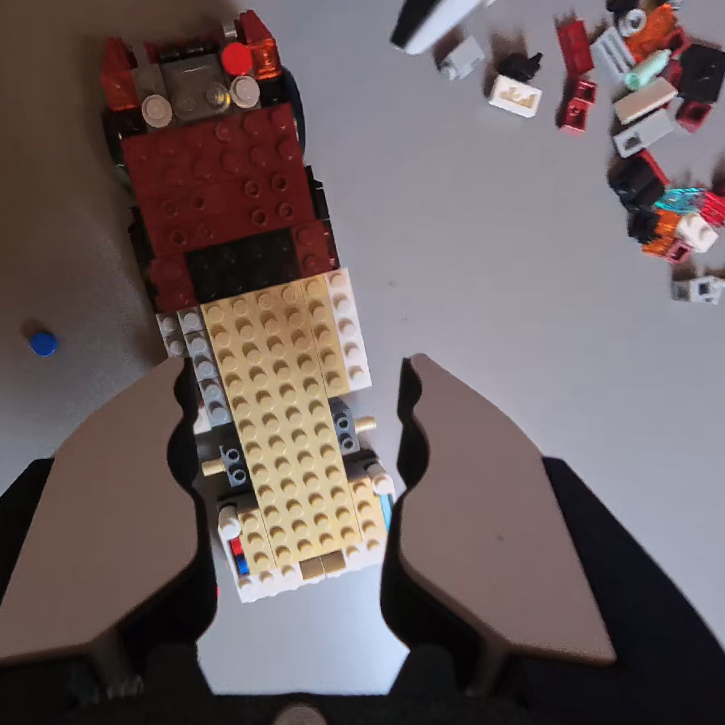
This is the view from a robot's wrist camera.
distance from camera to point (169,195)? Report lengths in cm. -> 13.6 cm
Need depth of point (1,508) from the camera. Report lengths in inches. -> 2.8 in
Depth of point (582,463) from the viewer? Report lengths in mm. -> 219 mm
